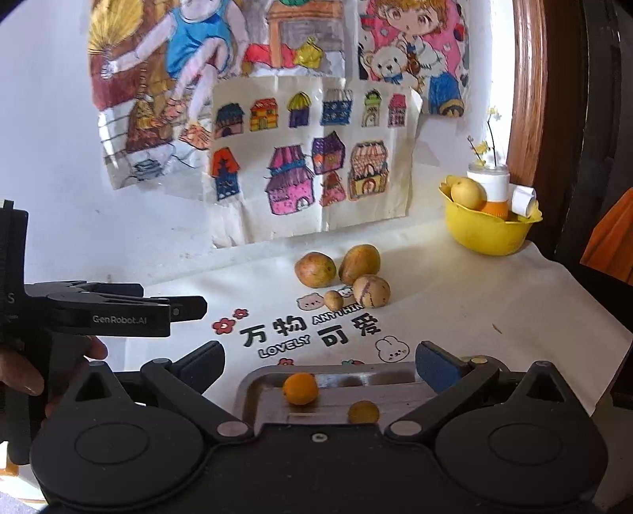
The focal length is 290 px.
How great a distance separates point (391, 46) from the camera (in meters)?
0.378

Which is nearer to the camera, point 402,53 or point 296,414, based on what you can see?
point 296,414

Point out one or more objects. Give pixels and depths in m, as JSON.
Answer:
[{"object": "white printed cloth", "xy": [474, 308], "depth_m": 0.391}, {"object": "yellow fruit", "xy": [467, 193], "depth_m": 0.429}, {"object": "yellow bowl", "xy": [482, 237], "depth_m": 0.460}, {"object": "orange fruit", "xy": [300, 389], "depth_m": 0.275}, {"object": "metal tray", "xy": [257, 383], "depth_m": 0.298}]

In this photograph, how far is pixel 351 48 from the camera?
0.361 m

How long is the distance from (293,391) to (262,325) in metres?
0.128

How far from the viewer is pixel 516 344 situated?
326 millimetres

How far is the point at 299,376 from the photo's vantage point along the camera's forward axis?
28.3 centimetres

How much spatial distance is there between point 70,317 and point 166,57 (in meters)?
0.348

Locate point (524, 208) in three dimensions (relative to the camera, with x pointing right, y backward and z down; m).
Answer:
(0.382, -0.447, -0.120)

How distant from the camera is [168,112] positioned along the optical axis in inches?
12.79

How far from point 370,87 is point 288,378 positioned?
17.13 inches

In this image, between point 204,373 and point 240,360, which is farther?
point 240,360

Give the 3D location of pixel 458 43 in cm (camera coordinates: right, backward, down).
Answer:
(27.0, -39.7, -44.6)

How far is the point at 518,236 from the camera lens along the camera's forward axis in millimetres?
437

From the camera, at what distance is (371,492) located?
3.9 centimetres

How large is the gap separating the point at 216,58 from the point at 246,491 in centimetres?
44.1

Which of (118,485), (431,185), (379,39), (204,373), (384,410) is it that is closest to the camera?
(118,485)

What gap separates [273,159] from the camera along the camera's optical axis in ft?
1.378
